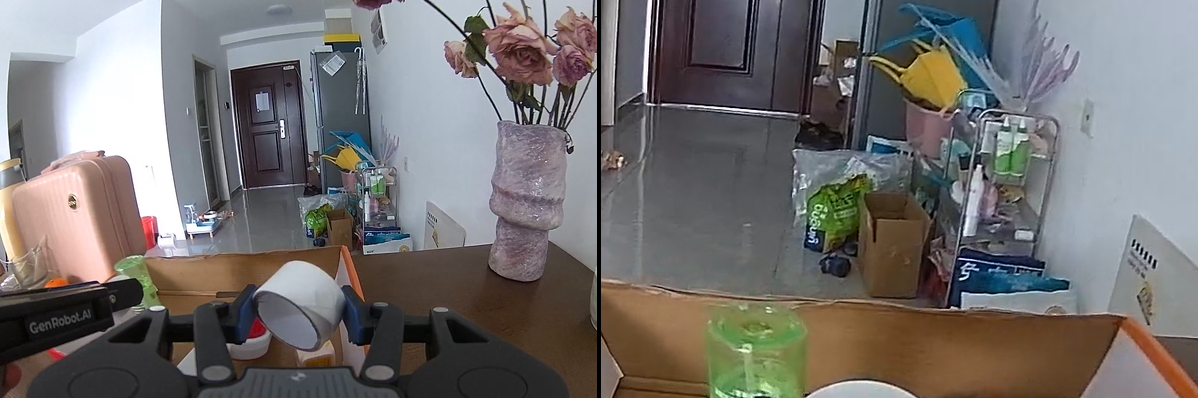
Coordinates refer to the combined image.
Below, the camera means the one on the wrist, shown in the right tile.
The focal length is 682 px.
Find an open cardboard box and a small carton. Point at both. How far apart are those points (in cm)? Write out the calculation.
Open cardboard box: pixel (868, 320), depth ~ 37.3 cm
Small carton: pixel (896, 243), depth ~ 216.3 cm
Difference across the image ~ 11.1 cm
Depth difference = 216.3 - 37.3 = 179.0 cm
Distance = sqrt(difference across the image**2 + depth difference**2) = sqrt(11.1**2 + 179.0**2) = 179.3 cm
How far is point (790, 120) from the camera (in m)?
4.425
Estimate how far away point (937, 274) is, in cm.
209.5
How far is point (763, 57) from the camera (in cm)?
443.0
